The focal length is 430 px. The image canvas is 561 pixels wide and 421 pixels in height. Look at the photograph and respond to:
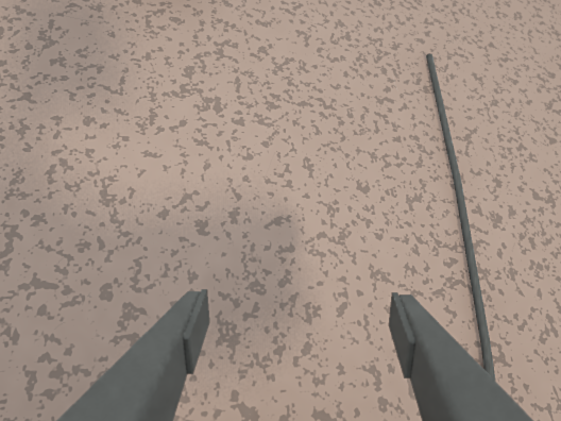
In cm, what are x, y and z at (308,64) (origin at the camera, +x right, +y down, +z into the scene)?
(1.4, -7.4, 21.9)

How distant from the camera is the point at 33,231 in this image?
0.15m

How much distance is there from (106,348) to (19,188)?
2.64 inches

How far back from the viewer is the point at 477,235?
0.19 m

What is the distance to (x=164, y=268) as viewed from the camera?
6.17 inches

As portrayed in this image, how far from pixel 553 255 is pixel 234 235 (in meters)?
0.14

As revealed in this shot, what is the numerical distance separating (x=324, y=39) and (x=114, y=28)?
4.13 inches

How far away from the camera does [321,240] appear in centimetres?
17.5

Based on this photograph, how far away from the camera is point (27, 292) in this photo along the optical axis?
14.4cm

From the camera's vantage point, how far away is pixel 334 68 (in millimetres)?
221

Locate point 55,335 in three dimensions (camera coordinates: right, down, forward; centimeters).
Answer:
(-7.1, 3.9, 14.0)

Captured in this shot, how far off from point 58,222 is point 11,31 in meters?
0.10

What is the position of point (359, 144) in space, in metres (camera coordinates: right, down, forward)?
(0.037, -0.031, 0.202)

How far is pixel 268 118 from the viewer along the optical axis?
0.648 feet

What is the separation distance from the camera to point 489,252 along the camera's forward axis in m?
0.19

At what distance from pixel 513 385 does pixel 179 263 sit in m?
0.13

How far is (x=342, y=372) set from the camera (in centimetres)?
15.3
